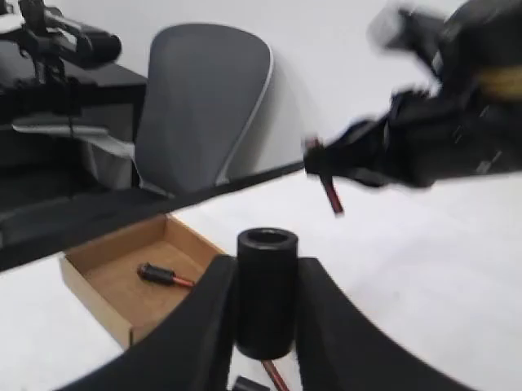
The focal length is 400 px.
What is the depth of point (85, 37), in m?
0.983
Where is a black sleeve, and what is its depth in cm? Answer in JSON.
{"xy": [267, 303], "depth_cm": 10.6}
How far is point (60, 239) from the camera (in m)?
0.566
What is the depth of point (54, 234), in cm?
57.5
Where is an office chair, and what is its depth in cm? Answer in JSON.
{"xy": [200, 106], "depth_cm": 106.6}
